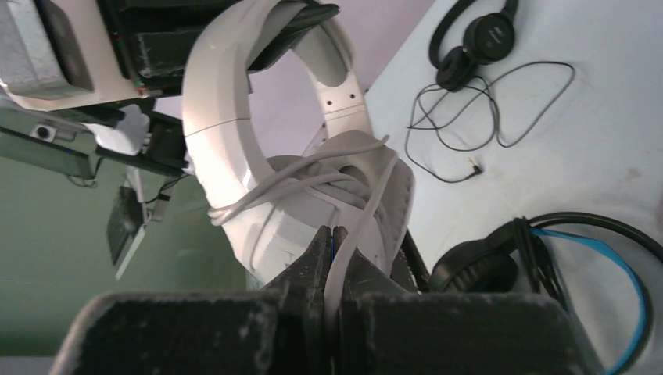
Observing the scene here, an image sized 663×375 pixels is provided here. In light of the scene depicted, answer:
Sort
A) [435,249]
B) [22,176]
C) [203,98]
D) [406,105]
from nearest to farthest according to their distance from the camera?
[203,98]
[435,249]
[406,105]
[22,176]

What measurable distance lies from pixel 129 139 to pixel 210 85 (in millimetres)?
388

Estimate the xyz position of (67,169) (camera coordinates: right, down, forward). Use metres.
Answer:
(-0.629, -0.043, 0.784)

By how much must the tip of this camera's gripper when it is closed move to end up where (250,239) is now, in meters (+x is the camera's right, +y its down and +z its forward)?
(-0.042, 0.009, 0.024)

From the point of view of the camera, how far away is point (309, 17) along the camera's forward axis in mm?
209

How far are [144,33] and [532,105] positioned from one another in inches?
17.65

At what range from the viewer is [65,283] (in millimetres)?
1401

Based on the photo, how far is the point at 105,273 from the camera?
144.0 centimetres

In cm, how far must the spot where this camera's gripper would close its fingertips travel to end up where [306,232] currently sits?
2.3

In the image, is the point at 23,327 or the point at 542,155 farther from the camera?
the point at 23,327

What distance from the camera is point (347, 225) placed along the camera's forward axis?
181 millimetres

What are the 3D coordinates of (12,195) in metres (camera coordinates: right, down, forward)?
(-1.136, 0.027, 1.177)

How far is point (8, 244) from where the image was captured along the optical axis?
1.250 m

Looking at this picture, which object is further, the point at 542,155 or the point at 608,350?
the point at 542,155

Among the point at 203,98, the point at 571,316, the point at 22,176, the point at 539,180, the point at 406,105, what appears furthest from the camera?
the point at 22,176

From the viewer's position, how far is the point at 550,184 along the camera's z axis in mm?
396

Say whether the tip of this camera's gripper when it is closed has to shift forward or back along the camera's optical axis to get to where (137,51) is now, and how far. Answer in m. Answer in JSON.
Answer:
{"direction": "forward", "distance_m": 0.030}

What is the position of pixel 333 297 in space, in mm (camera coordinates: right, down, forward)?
(0, 23, 71)

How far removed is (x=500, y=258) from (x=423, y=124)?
30.7cm

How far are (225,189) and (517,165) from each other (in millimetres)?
398

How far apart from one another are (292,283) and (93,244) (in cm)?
161.6

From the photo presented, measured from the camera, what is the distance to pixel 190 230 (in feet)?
5.218

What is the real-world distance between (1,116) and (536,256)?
39.16 inches

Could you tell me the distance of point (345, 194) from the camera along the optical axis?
0.192 meters

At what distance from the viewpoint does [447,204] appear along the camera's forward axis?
51.2 cm

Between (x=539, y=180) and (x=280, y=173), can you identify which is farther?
(x=539, y=180)

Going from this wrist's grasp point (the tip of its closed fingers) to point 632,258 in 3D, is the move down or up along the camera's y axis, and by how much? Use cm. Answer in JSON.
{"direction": "down", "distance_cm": 4.9}
